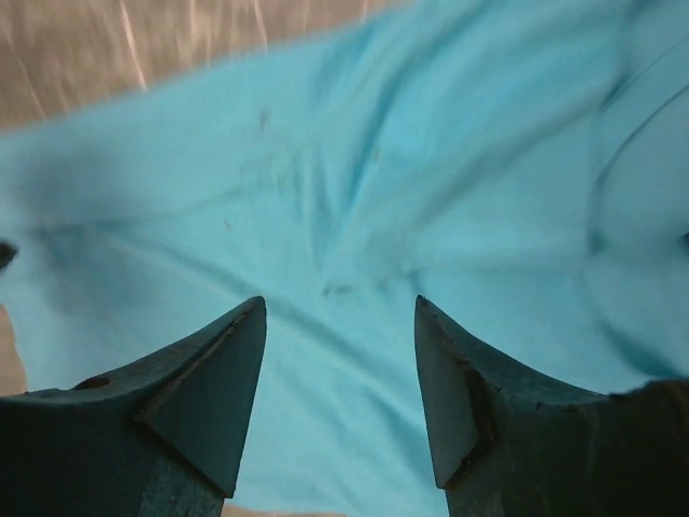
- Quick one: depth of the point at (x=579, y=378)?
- Roughly 21.5 centimetres
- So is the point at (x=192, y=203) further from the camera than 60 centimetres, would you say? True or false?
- False
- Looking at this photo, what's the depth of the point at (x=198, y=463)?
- Roughly 8.6 centimetres
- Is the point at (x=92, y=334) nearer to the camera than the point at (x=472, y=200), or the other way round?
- The point at (x=472, y=200)
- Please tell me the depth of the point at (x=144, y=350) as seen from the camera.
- Roughly 35.5 centimetres
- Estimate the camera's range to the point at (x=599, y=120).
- Roughly 18.9 centimetres
